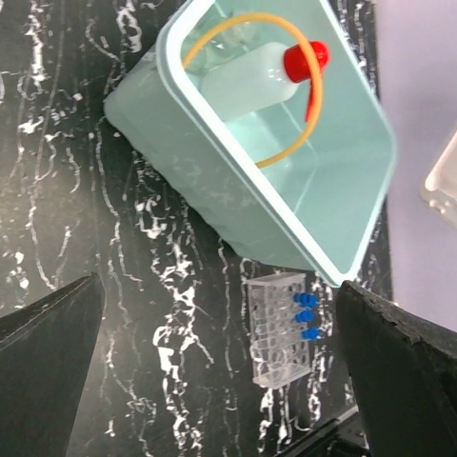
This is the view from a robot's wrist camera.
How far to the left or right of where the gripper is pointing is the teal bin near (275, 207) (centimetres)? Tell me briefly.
4.6cm to the right.
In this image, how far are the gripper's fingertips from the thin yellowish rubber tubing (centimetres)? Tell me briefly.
31.6cm in a straight line.
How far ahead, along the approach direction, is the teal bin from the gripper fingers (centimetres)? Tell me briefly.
15.1cm forward.
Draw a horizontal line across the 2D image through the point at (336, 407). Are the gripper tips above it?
Yes.
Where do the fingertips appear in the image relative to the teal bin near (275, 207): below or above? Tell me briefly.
In the image, the fingertips are below the teal bin near (275, 207).
